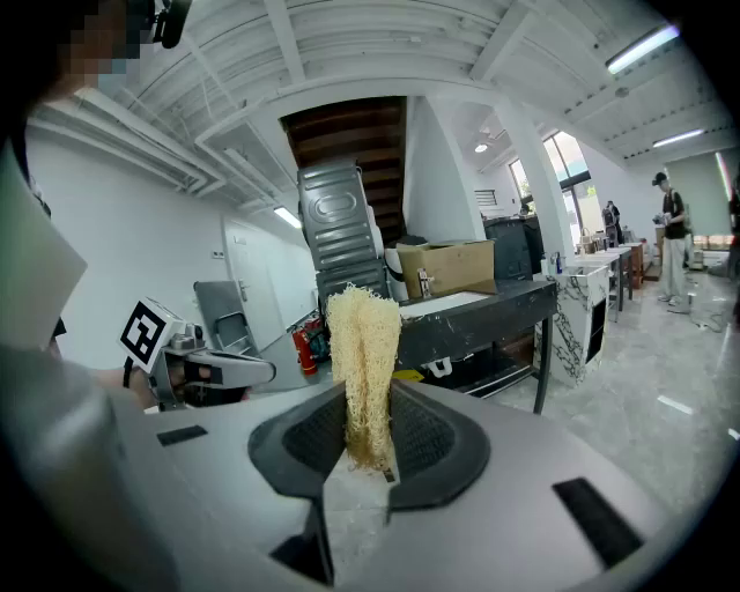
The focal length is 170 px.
farther from lens, point (320, 260) or the scrubber seen at (364, 347) = Point (320, 260)
point (298, 369) depth estimate = 1.66 m
camera-to-point (404, 185) distance = 2.18 m
direct distance point (308, 217)–the scrubber seen at (364, 347) = 1.36 m
point (487, 268)/point (308, 217) closer to camera = Point (487, 268)
point (286, 201) distance to camera = 2.71 m
est. distance point (282, 177) to point (487, 268) = 2.73 m
point (282, 177) distance from lens = 2.06 m
